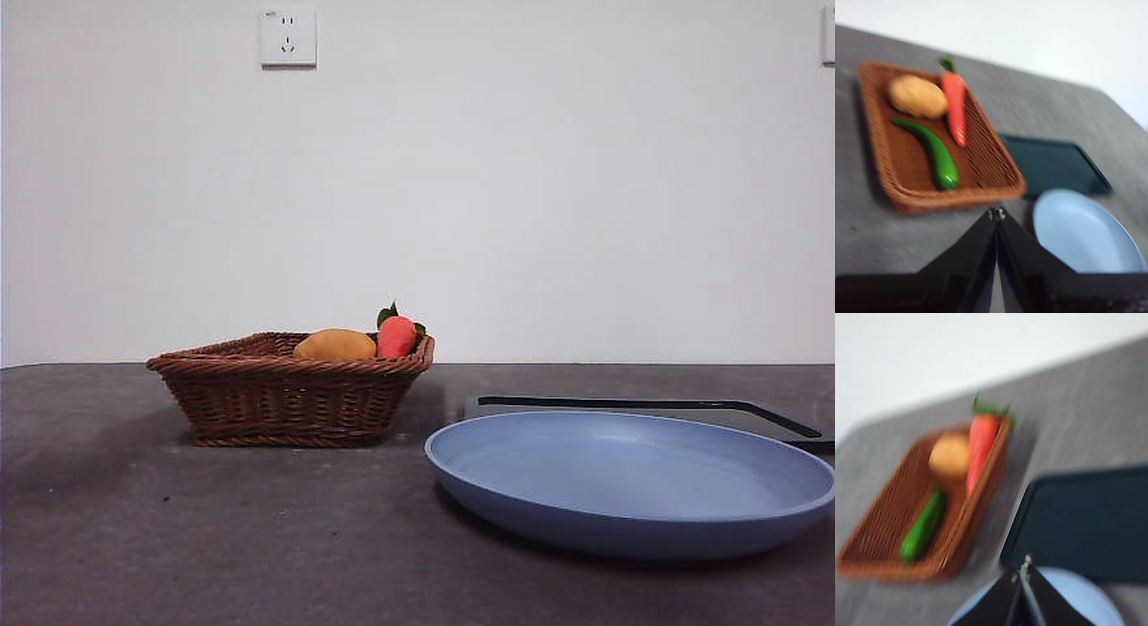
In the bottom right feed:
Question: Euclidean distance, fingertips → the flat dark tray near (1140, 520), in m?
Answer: 0.299

